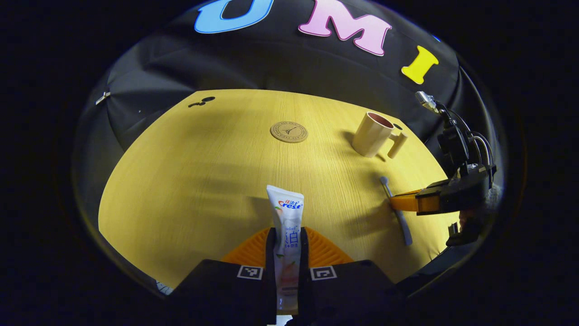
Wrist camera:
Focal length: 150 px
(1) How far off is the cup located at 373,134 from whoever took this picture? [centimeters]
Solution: 28.8
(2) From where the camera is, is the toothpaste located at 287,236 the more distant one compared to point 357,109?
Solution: Nope.
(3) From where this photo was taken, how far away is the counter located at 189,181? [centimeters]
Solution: 20.1
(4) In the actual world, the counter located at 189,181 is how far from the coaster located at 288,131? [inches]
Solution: 10.0
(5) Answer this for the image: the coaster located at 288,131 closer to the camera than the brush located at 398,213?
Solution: Nope.
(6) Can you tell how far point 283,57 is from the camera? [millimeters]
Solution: 405
